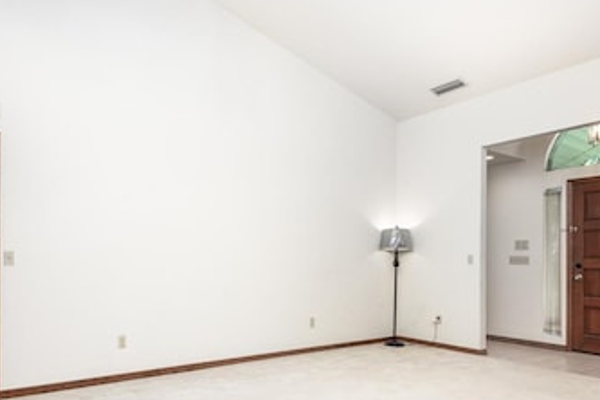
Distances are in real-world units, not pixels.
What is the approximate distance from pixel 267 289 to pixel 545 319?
3870 mm

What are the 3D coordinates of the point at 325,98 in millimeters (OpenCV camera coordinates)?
(273, -1211, 6210)

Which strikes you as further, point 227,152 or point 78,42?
point 227,152

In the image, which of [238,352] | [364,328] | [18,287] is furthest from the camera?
[364,328]

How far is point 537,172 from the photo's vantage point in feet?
22.7

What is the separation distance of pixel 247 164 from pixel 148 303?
6.10 ft

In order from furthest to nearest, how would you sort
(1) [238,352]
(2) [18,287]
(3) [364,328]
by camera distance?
(3) [364,328] > (1) [238,352] > (2) [18,287]

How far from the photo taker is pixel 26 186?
3.80 m

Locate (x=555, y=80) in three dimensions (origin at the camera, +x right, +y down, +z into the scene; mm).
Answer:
(2558, -1165, 5388)

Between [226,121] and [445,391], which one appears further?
[226,121]

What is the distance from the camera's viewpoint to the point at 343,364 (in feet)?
16.4

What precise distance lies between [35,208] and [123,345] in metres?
1.42

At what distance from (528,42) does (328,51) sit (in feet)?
6.55

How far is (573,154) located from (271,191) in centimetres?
395

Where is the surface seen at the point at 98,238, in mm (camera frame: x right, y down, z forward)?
(-1799, 351, 4096)

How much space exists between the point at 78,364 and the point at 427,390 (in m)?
3.02

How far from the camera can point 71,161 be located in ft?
13.3

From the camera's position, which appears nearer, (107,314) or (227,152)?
(107,314)

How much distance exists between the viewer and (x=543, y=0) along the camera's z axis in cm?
449

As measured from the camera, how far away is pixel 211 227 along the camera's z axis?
490cm

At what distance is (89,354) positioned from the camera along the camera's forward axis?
3.92 metres

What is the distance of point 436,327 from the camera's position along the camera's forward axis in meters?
6.22

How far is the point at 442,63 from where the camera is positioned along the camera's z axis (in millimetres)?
5595
